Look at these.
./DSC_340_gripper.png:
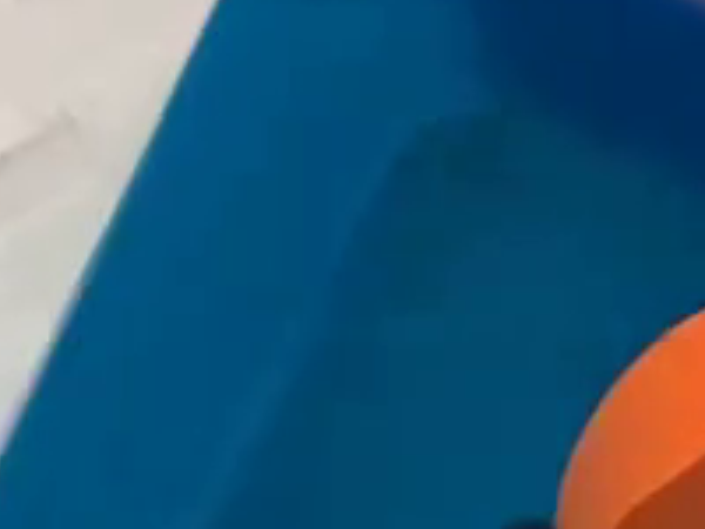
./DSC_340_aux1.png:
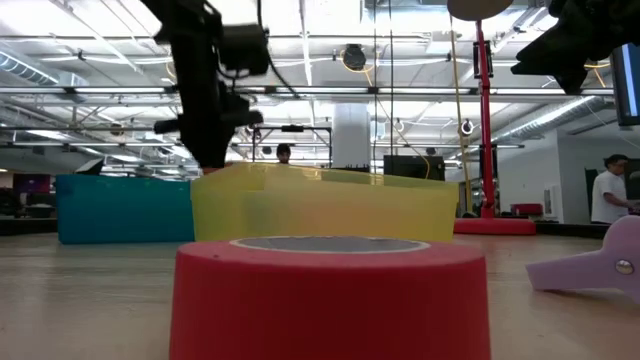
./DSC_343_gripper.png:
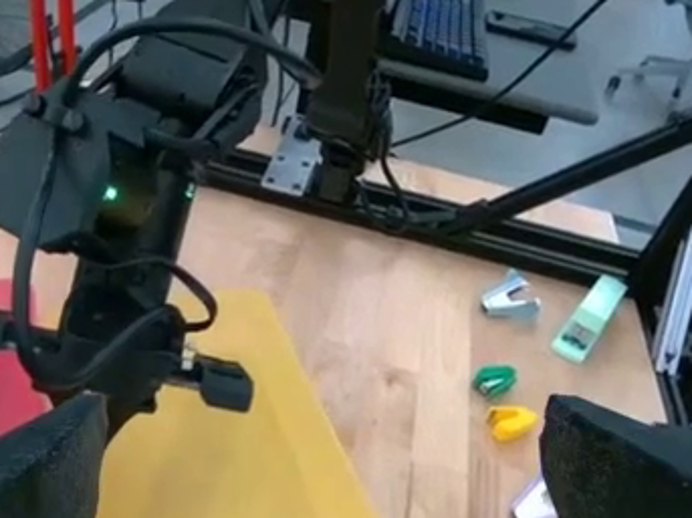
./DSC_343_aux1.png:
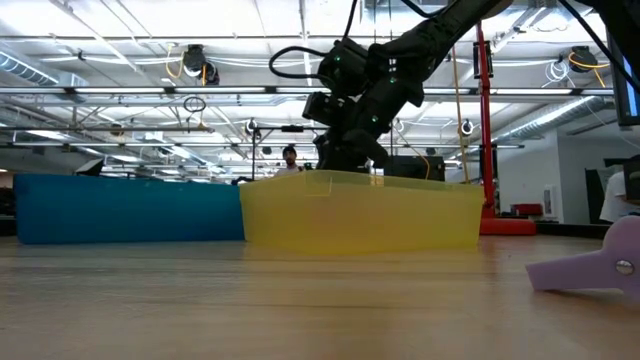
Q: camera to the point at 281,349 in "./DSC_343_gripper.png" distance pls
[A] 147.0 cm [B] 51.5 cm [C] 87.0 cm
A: [B]
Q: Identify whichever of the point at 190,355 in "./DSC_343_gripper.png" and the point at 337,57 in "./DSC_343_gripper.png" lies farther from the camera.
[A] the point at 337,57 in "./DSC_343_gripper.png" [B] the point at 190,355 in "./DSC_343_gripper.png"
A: [A]
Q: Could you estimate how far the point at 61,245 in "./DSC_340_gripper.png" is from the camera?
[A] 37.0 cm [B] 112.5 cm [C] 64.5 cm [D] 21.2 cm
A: [D]
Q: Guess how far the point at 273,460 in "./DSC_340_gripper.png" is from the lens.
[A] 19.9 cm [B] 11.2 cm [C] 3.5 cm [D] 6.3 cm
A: [A]
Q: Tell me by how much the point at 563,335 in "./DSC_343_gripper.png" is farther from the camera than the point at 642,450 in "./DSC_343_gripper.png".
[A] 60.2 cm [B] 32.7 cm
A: [A]
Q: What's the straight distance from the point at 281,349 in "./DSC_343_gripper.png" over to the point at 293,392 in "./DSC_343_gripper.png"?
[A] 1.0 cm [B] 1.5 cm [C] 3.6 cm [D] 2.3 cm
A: [C]
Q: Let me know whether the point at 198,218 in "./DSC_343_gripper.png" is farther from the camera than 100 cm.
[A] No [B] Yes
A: [A]
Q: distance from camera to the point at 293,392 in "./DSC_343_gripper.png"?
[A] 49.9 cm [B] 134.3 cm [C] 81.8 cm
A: [A]
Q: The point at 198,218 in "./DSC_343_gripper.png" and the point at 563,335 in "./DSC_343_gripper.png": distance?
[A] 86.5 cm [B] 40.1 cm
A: [B]
